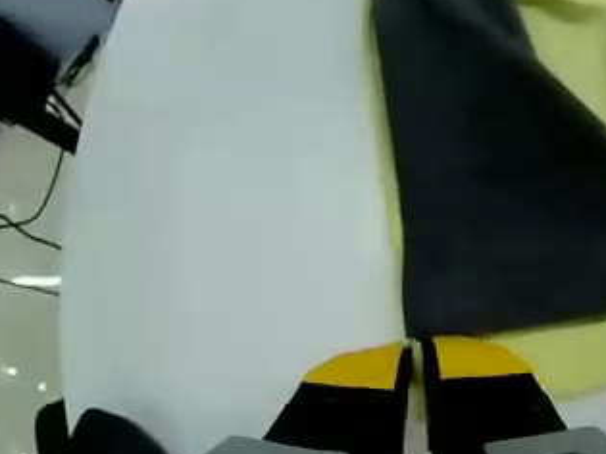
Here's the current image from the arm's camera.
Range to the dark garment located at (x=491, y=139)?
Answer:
Approximately 121 millimeters
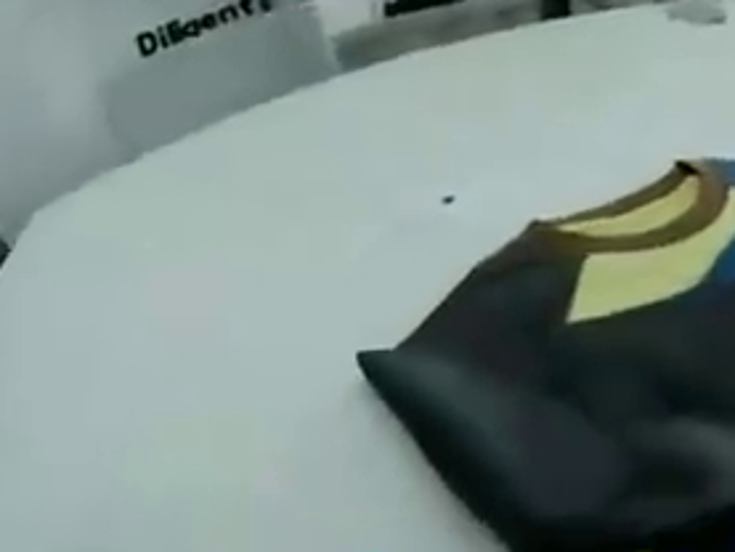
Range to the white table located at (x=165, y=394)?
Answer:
Approximately 309 millimeters
